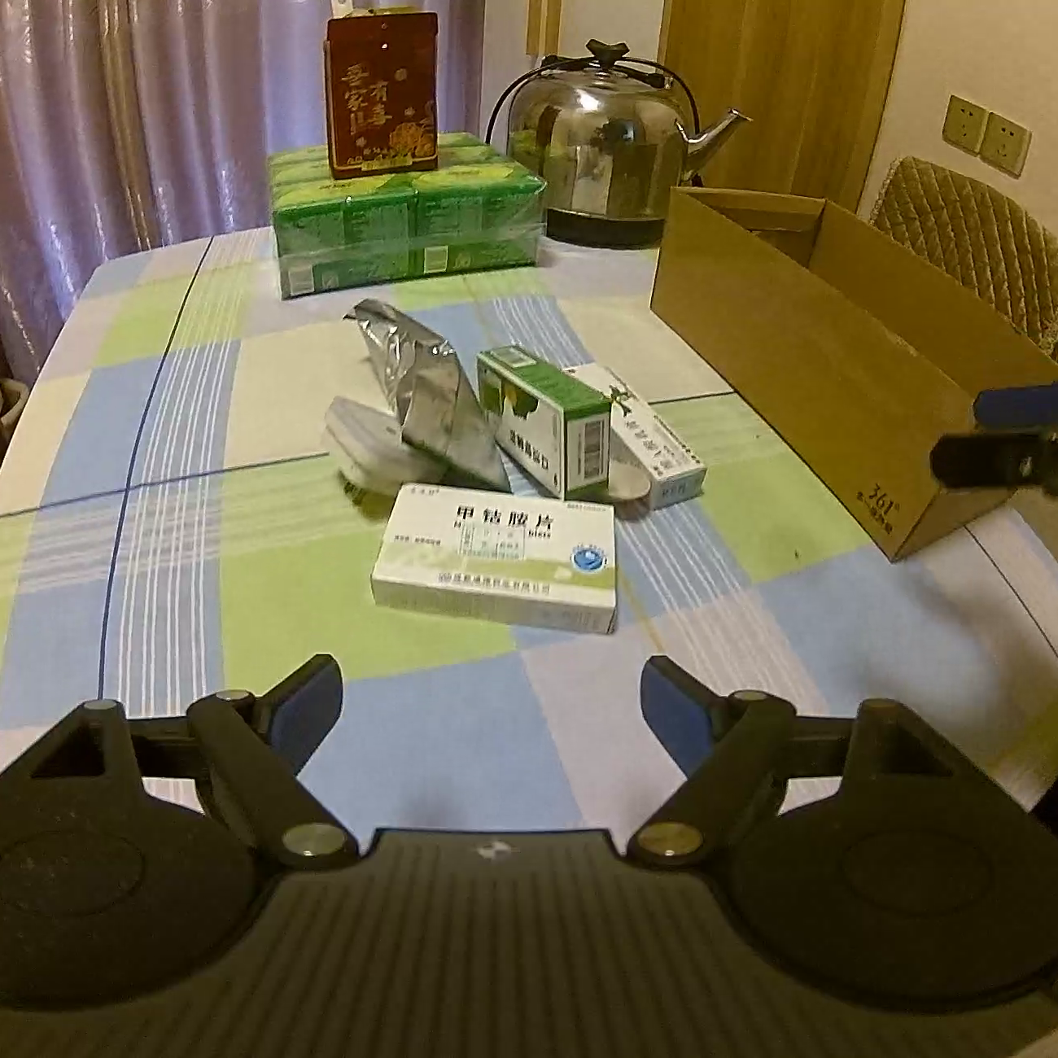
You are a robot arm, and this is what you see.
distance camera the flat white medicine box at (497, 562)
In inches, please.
12in
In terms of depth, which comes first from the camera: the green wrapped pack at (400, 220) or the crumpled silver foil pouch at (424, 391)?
the crumpled silver foil pouch
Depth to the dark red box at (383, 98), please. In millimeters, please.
444mm
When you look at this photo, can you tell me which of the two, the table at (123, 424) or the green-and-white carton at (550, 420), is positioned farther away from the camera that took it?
the table
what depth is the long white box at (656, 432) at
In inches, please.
14in
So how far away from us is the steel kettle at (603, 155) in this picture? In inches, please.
22in
